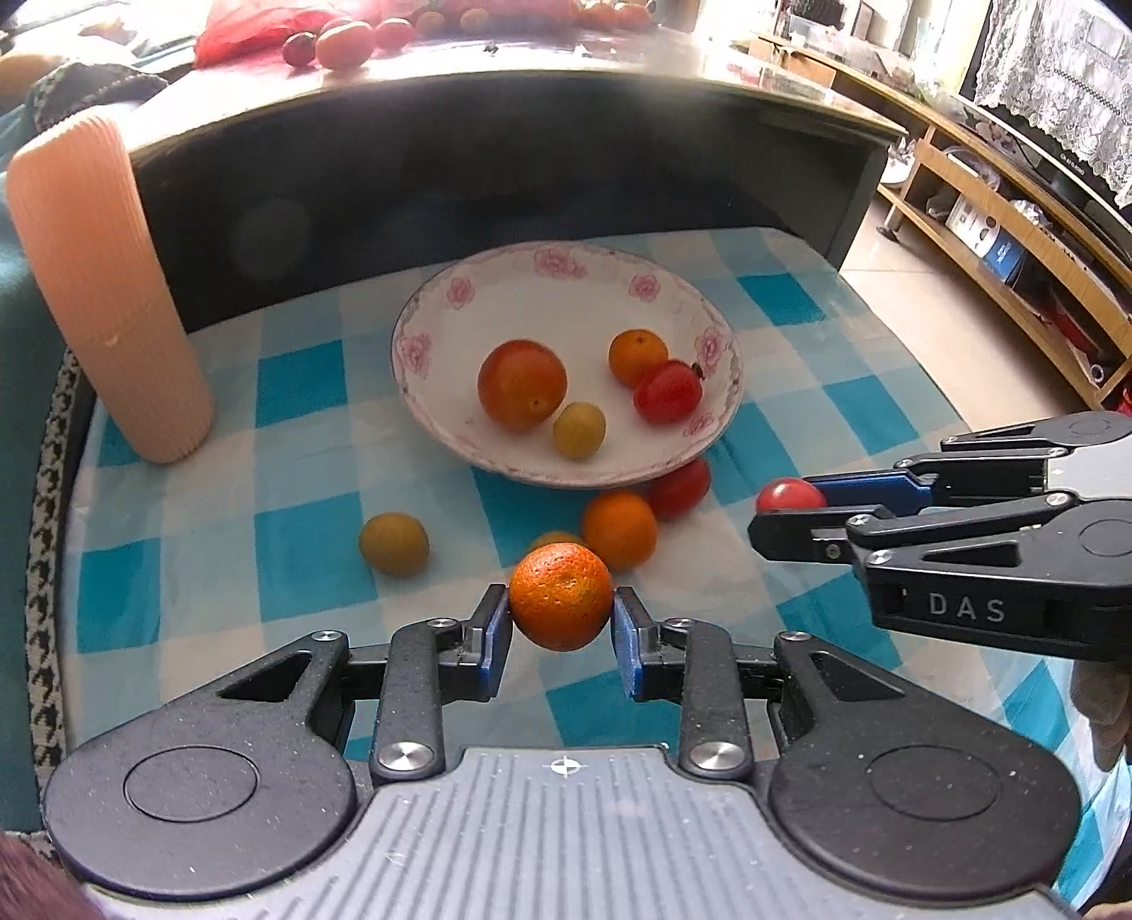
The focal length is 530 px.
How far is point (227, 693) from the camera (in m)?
0.07
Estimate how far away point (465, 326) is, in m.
0.29
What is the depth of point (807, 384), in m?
0.31
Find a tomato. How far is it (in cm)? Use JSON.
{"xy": [670, 391], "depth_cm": 25.5}
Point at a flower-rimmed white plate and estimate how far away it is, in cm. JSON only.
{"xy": [559, 295], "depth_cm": 31.8}
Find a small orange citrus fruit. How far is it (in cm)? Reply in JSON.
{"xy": [638, 349], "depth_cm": 27.0}
